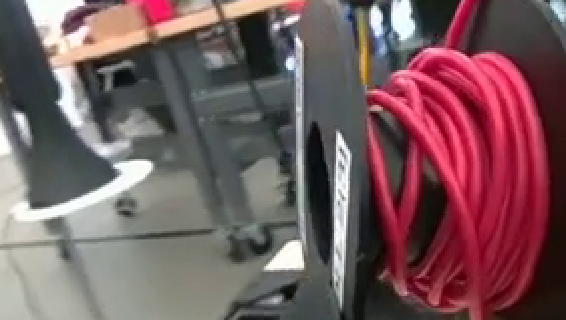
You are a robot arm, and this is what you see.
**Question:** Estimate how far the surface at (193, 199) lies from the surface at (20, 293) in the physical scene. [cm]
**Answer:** 106

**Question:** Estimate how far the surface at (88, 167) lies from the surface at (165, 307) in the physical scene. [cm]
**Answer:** 85

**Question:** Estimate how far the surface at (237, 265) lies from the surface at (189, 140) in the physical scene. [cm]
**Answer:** 54

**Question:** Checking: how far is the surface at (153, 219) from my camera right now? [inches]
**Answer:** 136

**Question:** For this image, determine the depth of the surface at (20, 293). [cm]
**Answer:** 296

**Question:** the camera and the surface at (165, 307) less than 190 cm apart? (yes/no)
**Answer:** no

